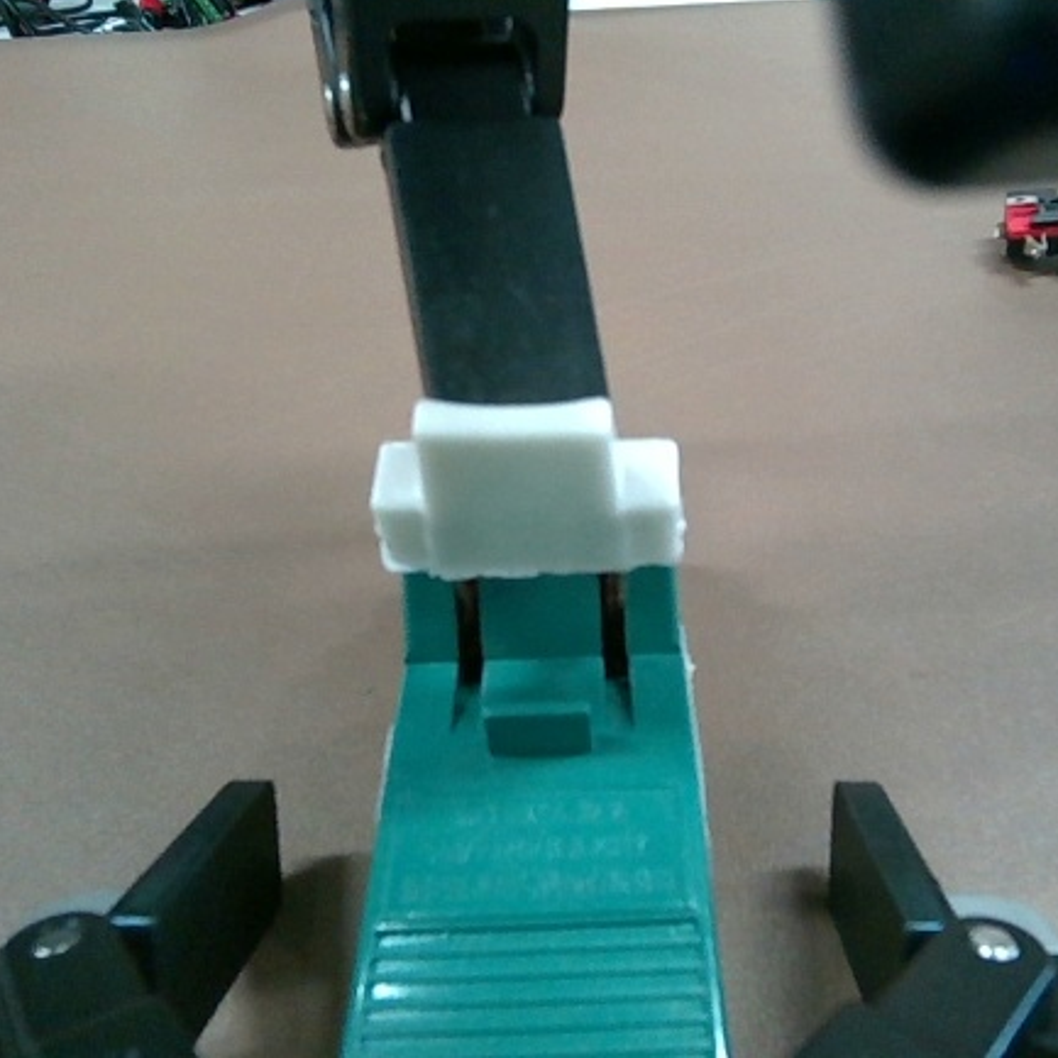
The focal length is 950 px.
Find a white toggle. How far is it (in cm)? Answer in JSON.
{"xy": [524, 494], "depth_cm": 11.9}
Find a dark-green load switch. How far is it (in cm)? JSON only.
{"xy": [546, 866], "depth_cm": 11.7}
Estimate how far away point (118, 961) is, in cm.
10.3
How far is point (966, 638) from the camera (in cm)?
18.7
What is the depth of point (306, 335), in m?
0.29
